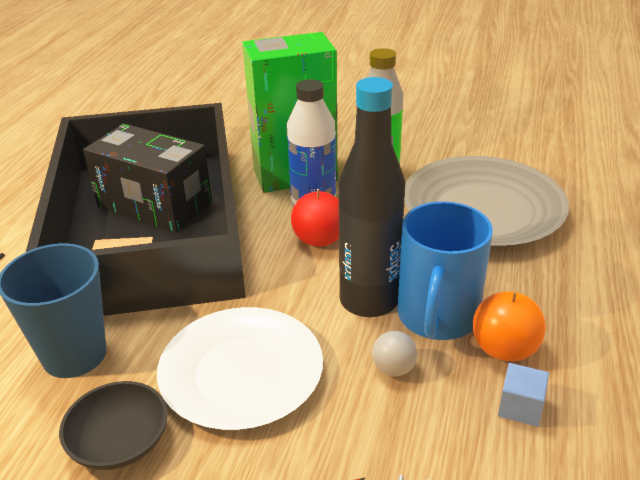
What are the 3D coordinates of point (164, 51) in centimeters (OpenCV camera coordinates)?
(-27.4, -33.2, 126.0)

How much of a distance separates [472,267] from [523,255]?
17.0 centimetres

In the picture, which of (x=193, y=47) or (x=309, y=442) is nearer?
(x=309, y=442)

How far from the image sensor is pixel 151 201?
0.806 meters

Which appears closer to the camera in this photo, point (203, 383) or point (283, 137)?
point (203, 383)

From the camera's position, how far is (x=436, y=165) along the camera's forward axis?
0.891 metres

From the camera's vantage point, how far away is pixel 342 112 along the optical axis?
3.464 feet

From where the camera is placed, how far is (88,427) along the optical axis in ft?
1.944

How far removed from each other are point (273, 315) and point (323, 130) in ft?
0.726

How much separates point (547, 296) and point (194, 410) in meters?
0.365

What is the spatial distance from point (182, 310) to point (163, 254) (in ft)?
0.223

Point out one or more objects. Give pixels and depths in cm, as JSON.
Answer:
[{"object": "cup", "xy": [61, 321], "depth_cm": 59.5}]

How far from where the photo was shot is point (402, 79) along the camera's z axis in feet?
3.754

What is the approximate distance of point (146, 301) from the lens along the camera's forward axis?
70.9 centimetres

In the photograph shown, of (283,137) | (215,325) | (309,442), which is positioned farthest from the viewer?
(283,137)

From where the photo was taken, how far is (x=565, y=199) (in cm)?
82.1

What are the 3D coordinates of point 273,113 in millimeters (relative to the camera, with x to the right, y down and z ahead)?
(-54, -146, 825)

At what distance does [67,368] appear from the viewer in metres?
0.636
